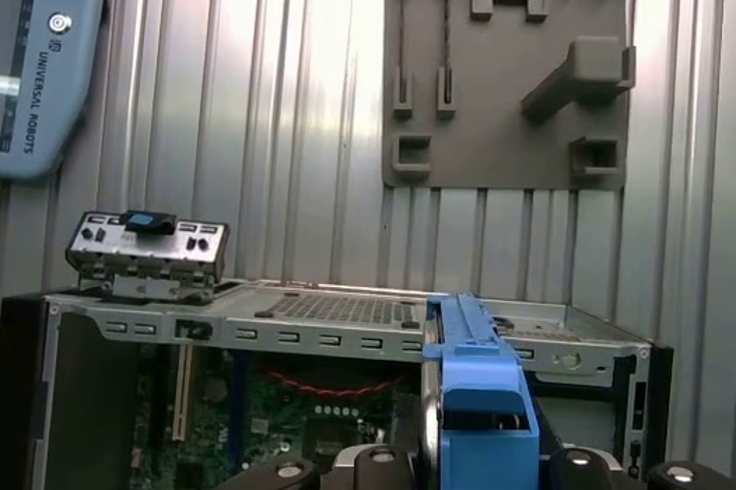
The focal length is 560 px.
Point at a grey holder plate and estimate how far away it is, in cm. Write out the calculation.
Location: (510, 66)
Opposite edges: (385, 60), (634, 60)
Size in the image = 634 - 385 = 249 px
Actual size ≈ 19.9 cm
Distance from the camera = focal length × actual size / size in the image = 560 × 19.9 / 249 = 44.8 cm
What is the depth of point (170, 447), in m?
0.43
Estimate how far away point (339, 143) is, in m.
0.46
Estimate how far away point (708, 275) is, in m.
0.47
